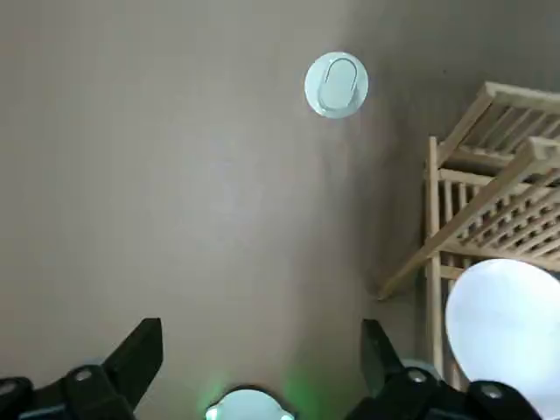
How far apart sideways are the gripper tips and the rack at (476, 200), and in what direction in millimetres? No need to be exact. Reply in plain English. Something like 213 millimetres to the right.
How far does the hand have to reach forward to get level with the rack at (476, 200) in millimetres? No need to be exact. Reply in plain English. 215 millimetres ahead.
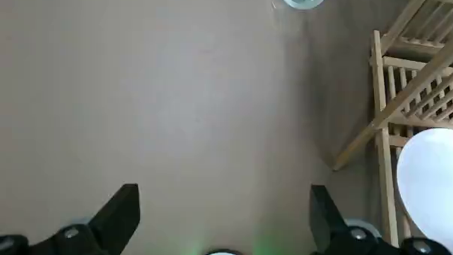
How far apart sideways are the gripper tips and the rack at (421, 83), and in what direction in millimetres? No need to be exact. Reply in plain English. Something like 235 millimetres to the right.
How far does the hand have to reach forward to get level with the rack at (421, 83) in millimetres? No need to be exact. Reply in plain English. 226 millimetres ahead.
